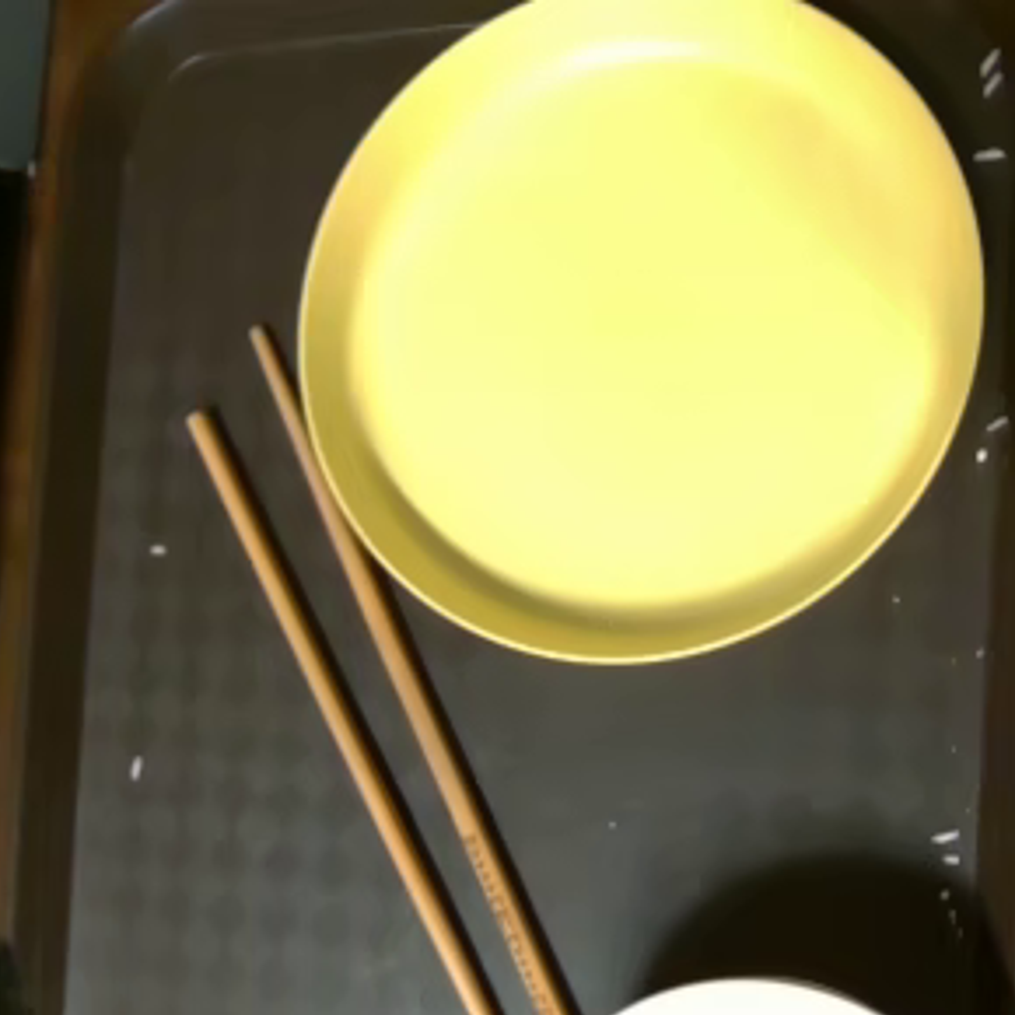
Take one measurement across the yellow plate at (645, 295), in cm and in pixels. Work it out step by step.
Real size ≈ 18.5 cm
Edge pixels: (302, 330), (978, 330)
Apparent size = 978 − 302 = 676 px
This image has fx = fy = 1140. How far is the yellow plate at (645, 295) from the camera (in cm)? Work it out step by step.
Depth = focal length × real size / apparent size = 1140 × 18.5 / 676 = 31.2 cm
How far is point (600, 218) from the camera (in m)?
0.32
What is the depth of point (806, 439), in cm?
30.3
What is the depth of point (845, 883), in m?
0.30
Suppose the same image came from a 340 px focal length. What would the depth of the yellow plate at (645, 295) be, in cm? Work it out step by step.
Depth = focal length × real size / apparent size = 340 × 18.5 / 676 = 9.3 cm
